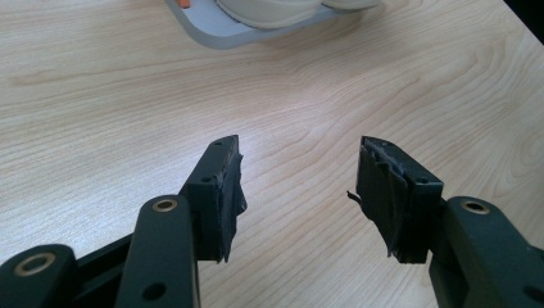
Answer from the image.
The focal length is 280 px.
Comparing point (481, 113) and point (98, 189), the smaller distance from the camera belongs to point (98, 189).
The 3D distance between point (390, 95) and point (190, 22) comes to 18.0 centimeters.
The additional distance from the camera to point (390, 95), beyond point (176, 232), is 19.2 centimeters.
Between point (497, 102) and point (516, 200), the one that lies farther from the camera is point (497, 102).
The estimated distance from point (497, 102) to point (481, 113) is 4.3 centimeters.
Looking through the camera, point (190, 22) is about 19.1 centimeters away.
